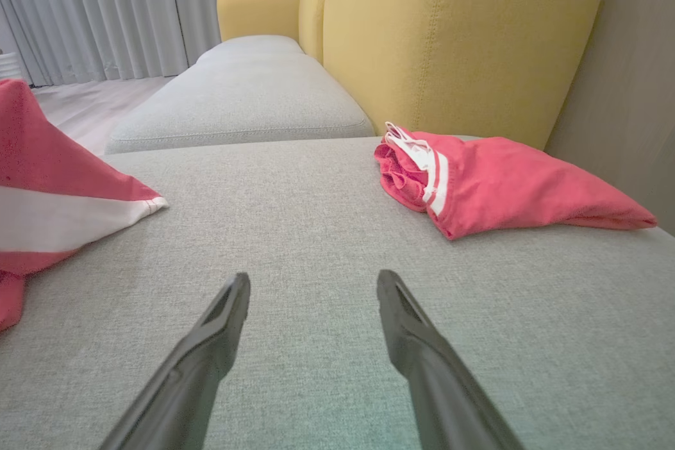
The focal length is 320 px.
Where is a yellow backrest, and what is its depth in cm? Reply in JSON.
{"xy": [452, 66], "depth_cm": 50.5}
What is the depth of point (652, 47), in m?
0.423
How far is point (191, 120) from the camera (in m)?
0.613
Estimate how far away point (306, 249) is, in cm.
22.3
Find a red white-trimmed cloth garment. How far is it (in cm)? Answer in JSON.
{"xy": [486, 183], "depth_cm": 25.1}
